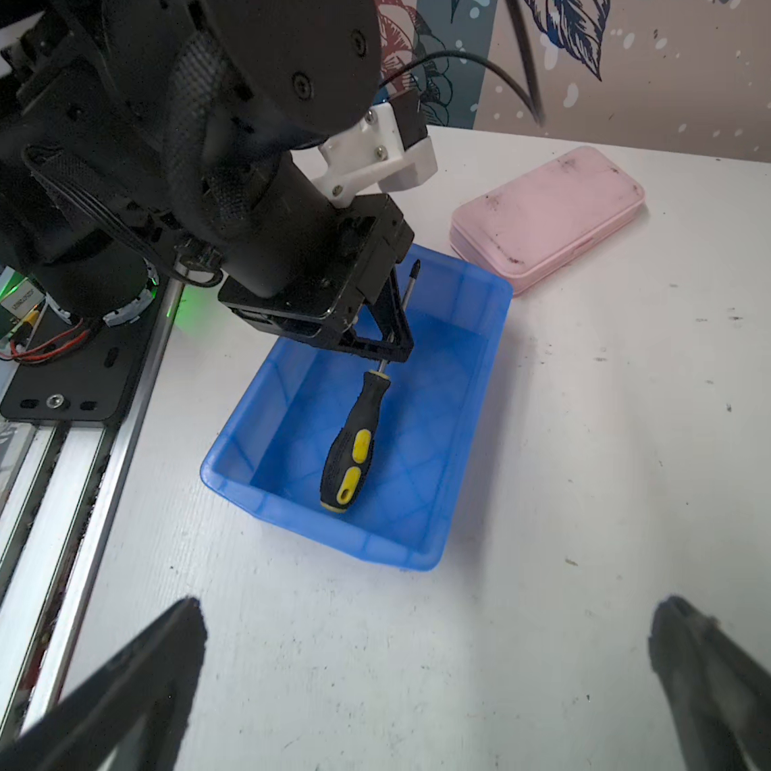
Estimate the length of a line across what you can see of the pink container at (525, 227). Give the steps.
Real size ≈ 9.3 cm
Edge pixels: (521, 176), (573, 259)
Apparent size = sqrt((573 - 521)^2 + (259 - 176)^2) = 98 px
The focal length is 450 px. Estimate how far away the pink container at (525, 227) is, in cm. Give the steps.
Depth = focal length * real size / apparent size = 450 * 9.3 / 98 = 42.7 cm
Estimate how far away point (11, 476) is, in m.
0.276
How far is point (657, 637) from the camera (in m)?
0.096
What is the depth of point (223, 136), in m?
0.122
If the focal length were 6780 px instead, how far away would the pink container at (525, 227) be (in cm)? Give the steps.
Depth = focal length * real size / apparent size = 6780 * 9.3 / 98 = 643.4 cm
